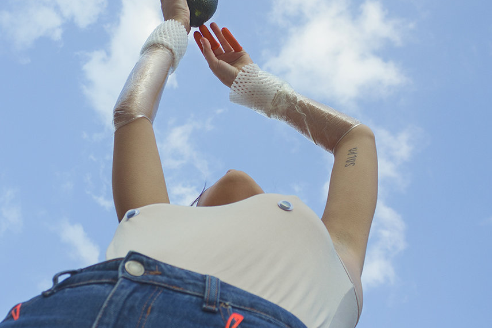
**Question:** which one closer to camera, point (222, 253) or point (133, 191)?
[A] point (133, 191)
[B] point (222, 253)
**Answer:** [B] point (222, 253)

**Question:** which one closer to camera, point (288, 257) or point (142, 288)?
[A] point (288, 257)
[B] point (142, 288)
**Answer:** [B] point (142, 288)

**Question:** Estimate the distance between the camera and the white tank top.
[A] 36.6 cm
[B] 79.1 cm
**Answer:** [B] 79.1 cm

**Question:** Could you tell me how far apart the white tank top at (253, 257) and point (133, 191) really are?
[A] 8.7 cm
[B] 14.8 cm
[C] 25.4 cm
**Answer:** [C] 25.4 cm

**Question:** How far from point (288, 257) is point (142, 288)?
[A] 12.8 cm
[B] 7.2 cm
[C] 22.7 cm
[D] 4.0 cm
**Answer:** [C] 22.7 cm

